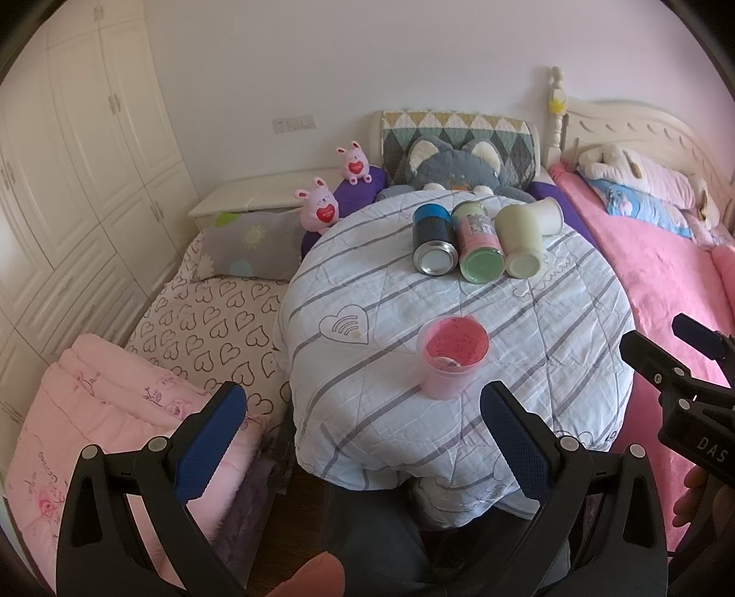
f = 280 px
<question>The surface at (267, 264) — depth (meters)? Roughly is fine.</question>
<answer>1.10 meters</answer>
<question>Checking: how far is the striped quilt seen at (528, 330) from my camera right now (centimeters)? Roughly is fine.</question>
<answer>31 centimeters</answer>
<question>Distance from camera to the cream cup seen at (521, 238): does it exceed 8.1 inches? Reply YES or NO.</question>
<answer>YES</answer>
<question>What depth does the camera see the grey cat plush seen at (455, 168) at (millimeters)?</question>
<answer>927 millimeters</answer>
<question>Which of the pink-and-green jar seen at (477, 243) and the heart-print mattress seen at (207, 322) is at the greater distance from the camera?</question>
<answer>The heart-print mattress</answer>
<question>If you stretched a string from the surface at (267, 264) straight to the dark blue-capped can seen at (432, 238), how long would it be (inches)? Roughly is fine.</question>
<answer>34 inches</answer>
